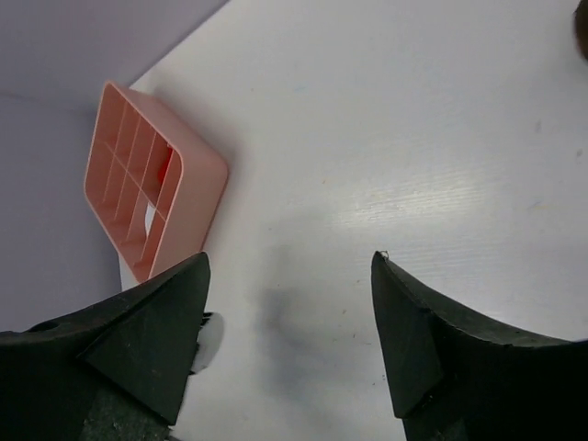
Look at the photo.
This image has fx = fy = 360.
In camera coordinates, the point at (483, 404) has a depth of 5.9 cm.
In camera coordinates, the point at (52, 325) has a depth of 7.7 cm.
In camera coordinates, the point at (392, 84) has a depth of 36.2 cm.
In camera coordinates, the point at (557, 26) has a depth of 27.2 cm.
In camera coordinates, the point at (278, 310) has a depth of 48.2 cm.
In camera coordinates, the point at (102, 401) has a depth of 7.2 cm.
